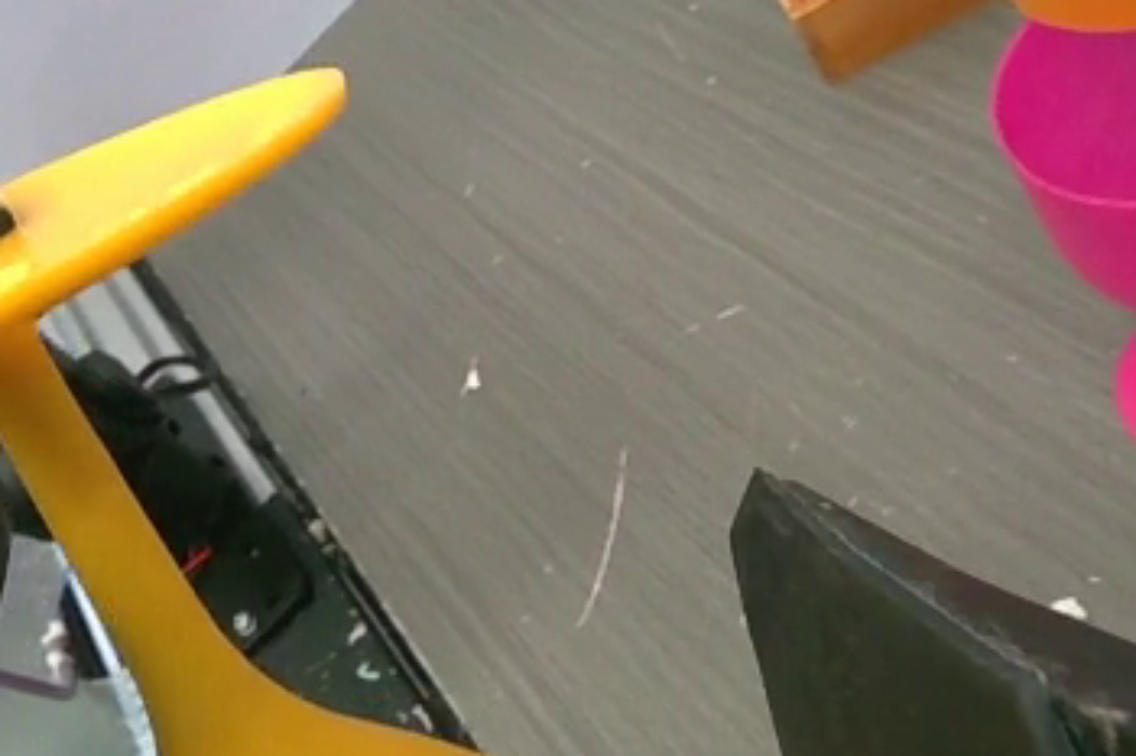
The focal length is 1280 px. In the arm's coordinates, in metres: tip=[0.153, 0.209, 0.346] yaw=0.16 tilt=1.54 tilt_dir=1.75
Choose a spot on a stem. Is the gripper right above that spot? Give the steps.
Stem: at (196, 686)
Going straight down, the gripper lands at: (366, 504)
Error right in the picture ≈ -0.010 m
Error up in the picture ≈ -0.026 m
Picture right, in the arm's axes = (cos(yaw), sin(yaw)) = (cos(0.16), sin(0.16)) = (0.987, 0.159)
Picture up, in the arm's axes = (-sin(yaw), cos(yaw)) = (-0.159, 0.987)
Move = error right * picture right + error up * picture up = -0.010 * (0.987, 0.159) + (-0.026) * (-0.159, 0.987) = (-0.006, -0.027) m
New position = tip + move = (0.153, 0.209) + (-0.006, -0.027) = (0.147, 0.182) m
Length of the move = sqrt((-0.006)^2 + (-0.027)^2) = 0.028 m
Lined up (within 0.02 m)? 0.028 >= 0.02, so no
